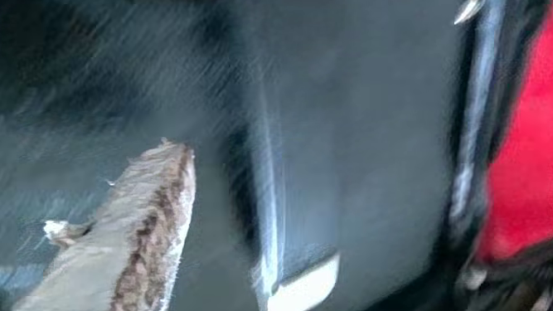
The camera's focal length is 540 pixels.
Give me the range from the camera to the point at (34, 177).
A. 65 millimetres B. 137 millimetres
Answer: B
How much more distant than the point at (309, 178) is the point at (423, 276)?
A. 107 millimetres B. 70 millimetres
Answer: B
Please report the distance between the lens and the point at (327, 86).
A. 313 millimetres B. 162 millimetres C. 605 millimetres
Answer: B
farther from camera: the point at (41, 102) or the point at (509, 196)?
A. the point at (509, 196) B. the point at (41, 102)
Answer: A
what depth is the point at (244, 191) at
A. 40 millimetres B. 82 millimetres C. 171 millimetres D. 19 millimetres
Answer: C
